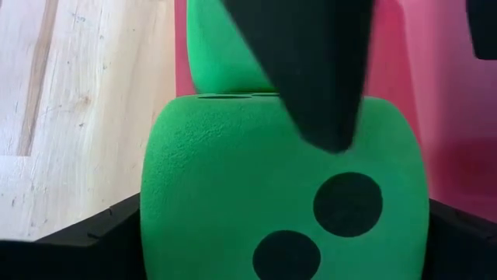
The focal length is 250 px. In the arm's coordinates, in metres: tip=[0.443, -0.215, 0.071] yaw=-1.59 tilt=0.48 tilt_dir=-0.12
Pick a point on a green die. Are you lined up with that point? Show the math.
Green die: pixel (266, 209)
Where the gripper would land: (273, 186)
Gap right in the image ≈ -0.008 m
Gap up in the image ≈ -0.004 m
Image right, in the arm's axes = (cos(yaw), sin(yaw)) = (cos(-1.59), sin(-1.59)) = (-0.019, -1.000)
Image up, in the arm's axes = (-sin(yaw), cos(yaw)) = (1.000, -0.019)
Move = gap right × image right + gap up × image up = -0.008 × (-0.019, -1.000) + (-0.004) × (1.000, -0.019) = (-0.004, 0.008) m
New position = tip + move = (0.443, -0.215) + (-0.004, 0.008) = (0.439, -0.207) m
Length of the move = √((-0.004)² + 0.008²) = 0.009 m
Lined up (within 0.02 m)? 0.009 < 0.02, so yes
